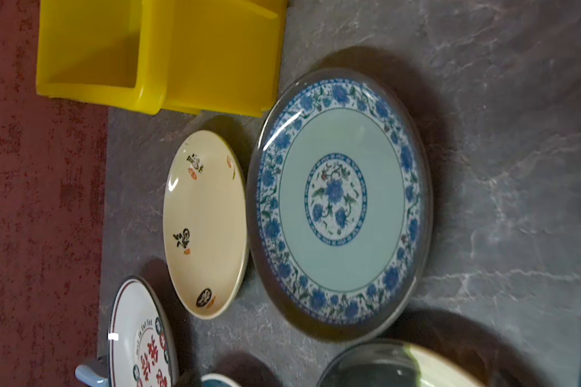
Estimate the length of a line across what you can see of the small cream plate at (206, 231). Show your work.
Physical size ≈ 15.2 cm
Opposite edges: (198, 131), (210, 318)
Size in pixels = √((210 - 198)² + (318 - 131)²) = 187 px
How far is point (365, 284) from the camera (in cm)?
21.5
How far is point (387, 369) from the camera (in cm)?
19.3
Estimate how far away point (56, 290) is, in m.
0.589
